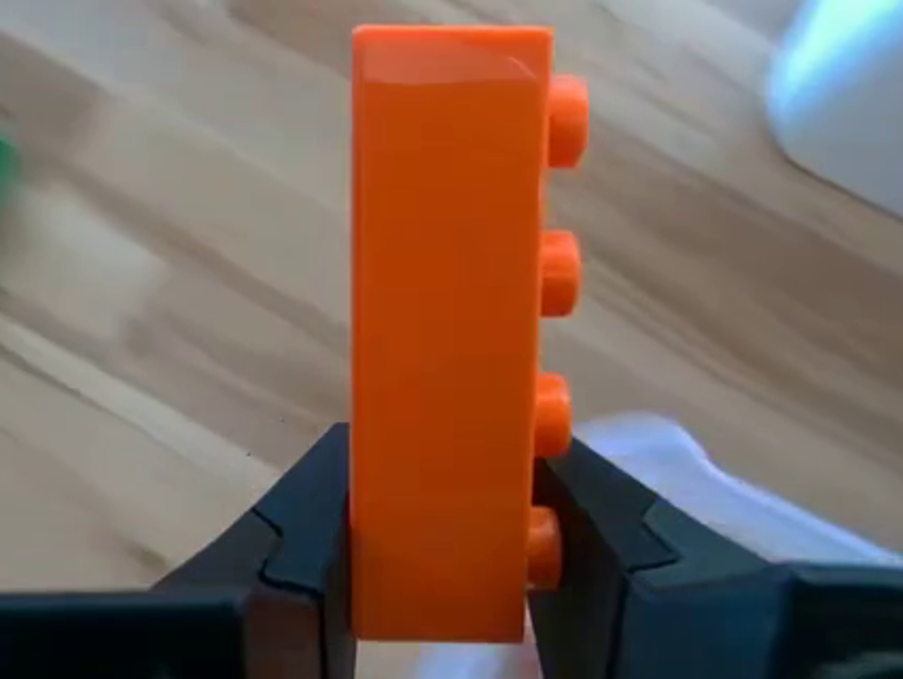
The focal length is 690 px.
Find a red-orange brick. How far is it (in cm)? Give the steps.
Pixel: (448, 285)
Edges: (466, 642), (471, 26)
Size in the image = √((471 − 466)² + (642 − 26)²) = 616 px
Physical size ≈ 6.6 cm
Depth = focal length × physical size / size in the image = 690 × 6.6 / 616 = 7.4 cm
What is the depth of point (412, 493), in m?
0.08
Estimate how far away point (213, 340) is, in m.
0.24
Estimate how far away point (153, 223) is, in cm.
24.5
